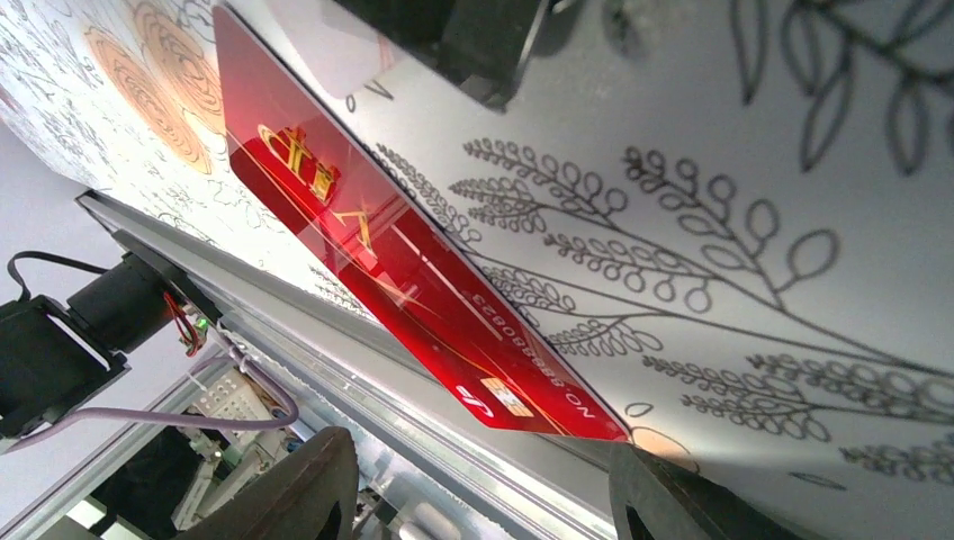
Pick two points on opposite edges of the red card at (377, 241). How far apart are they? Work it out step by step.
Physical span ~ 8.5 cm
Opposite edges: (222, 81), (566, 435)
Span in the image = sqrt((566 - 222)**2 + (435 - 81)**2) = 494 px
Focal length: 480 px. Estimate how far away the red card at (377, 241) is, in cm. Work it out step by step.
Depth = focal length * physical span / span in the image = 480 * 8.5 / 494 = 8.3 cm
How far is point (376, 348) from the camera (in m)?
0.17
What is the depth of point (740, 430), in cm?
5.5
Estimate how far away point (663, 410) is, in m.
0.06
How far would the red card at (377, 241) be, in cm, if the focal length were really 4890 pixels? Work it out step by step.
Depth = focal length * physical span / span in the image = 4890 * 8.5 / 494 = 84.1 cm
